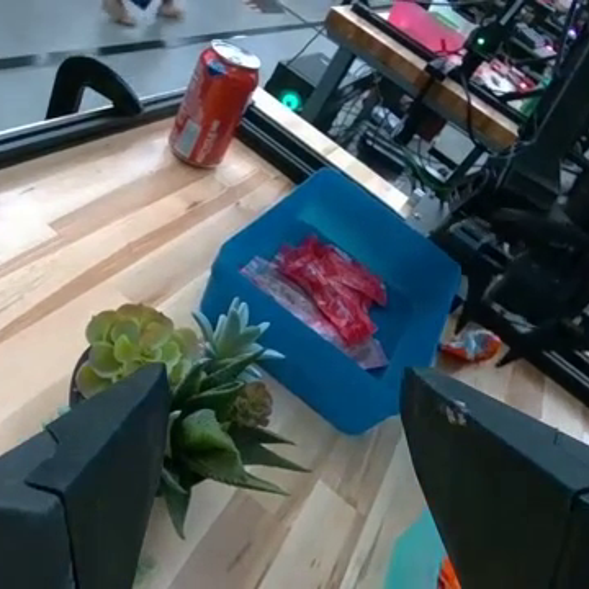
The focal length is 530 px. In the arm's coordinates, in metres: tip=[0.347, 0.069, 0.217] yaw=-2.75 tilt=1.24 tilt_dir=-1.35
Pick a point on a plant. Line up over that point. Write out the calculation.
Plant: at (134, 337)
Spot straight below the gripper: below the picture
Error right in the picture ~ -0.011 m
Error up in the picture ~ 0.138 m
Picture right, in the arm's axes = (cos(yaw), sin(yaw)) = (cos(-2.75), sin(-2.75)) = (-0.924, -0.382)
Picture up, in the arm's axes = (-sin(yaw), cos(yaw)) = (0.382, -0.924)
Move = error right * picture right + error up * picture up = -0.011 * (-0.924, -0.382) + 0.138 * (0.382, -0.924) = (0.063, -0.123) m
Goal = tip + move = (0.347, 0.069) + (0.063, -0.123) = (0.410, -0.054) m
Length of the move = sqrt(0.063**2 + (-0.123)**2) = 0.138 m
Lined up before moving (within 0.02 m)? 0.138 >= 0.02, so no
